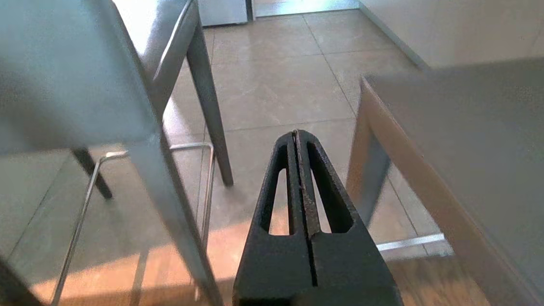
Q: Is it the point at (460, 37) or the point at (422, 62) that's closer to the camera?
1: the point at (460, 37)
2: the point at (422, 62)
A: 1: the point at (460, 37)
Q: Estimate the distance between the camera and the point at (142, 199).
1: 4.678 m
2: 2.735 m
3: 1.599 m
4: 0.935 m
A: 4: 0.935 m
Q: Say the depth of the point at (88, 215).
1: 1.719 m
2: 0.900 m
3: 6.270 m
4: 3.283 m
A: 2: 0.900 m
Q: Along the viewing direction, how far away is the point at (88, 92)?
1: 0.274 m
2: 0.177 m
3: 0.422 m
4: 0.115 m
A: 1: 0.274 m
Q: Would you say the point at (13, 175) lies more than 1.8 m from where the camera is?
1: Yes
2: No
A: 2: No
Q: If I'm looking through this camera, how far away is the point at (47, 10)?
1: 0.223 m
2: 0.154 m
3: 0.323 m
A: 1: 0.223 m
